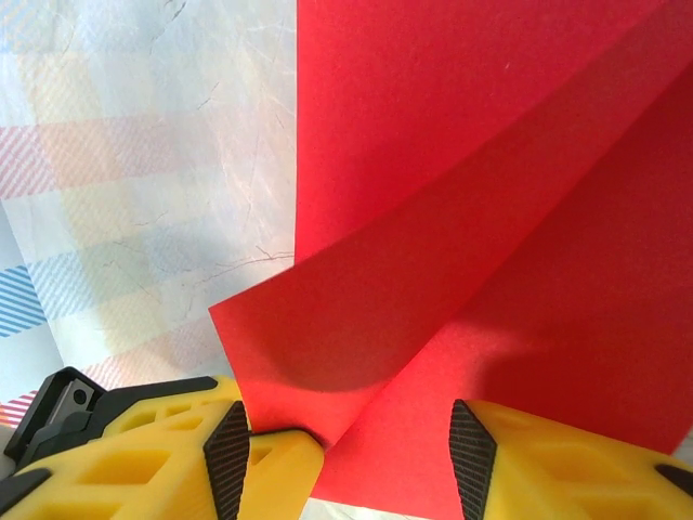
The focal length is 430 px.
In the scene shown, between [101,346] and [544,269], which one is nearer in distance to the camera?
[544,269]

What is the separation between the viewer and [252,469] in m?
0.113

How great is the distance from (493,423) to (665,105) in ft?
0.184

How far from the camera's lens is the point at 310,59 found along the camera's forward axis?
0.098m

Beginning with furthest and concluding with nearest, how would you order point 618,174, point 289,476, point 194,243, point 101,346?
point 101,346 → point 194,243 → point 289,476 → point 618,174

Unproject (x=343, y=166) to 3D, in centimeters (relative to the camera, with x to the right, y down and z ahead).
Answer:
(0.1, -2.3, 10.1)

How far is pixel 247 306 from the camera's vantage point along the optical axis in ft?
0.332

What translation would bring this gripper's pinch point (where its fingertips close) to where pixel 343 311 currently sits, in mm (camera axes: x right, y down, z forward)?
(-1, -23, 7)

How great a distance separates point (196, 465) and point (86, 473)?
0.62 inches

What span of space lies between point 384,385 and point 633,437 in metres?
0.054

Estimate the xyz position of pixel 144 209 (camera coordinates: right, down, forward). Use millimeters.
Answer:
(-92, -24, 198)

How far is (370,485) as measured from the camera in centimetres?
13.6

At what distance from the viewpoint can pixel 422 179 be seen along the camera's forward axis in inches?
3.44

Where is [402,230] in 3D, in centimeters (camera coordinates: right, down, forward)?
(1.3, -0.7, 9.0)

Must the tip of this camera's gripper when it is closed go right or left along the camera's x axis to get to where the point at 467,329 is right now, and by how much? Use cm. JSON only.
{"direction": "right", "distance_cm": 2.6}

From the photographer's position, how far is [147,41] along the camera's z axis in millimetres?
148

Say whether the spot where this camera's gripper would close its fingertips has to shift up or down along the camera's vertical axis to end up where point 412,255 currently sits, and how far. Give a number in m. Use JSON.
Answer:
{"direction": "up", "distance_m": 0.036}

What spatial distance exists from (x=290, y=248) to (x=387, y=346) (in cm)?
4.3

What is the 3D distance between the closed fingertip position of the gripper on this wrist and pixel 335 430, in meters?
0.033

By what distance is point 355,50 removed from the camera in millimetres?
88

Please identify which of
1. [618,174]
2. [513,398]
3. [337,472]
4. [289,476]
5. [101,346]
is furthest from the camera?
[101,346]

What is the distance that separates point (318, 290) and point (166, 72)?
0.103 m

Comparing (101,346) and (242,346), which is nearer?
(242,346)

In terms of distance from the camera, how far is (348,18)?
87mm

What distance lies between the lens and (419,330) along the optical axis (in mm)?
99

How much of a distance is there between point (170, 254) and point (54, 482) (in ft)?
0.464
